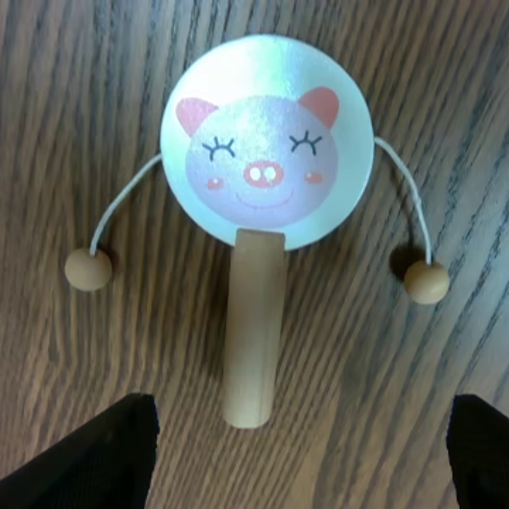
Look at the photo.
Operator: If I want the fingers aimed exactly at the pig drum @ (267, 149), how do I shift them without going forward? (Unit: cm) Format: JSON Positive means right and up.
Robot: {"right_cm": -0.6, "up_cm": 4.8}
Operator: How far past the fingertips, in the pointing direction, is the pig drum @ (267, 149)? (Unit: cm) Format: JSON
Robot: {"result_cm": 3.7}
